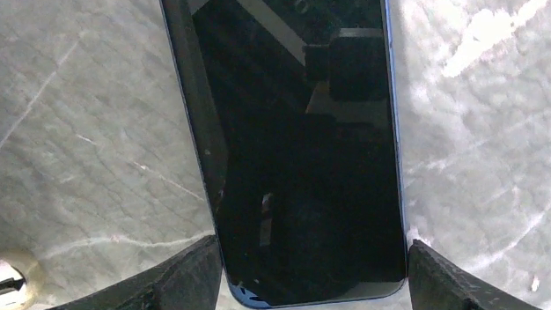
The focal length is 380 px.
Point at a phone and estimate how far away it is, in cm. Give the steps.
Pixel: (282, 53)
Opposite edges: (197, 149), (396, 130)
Size in pixels = sqrt((396 - 197)**2 + (149 - 130)**2) = 200 px
Physical size ~ 6.7 cm
Depth = focal length * physical size / size in pixels = 380 * 6.7 / 200 = 12.7 cm
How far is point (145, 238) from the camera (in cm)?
15.2
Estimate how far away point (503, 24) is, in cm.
12.7
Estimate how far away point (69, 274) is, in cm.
15.8
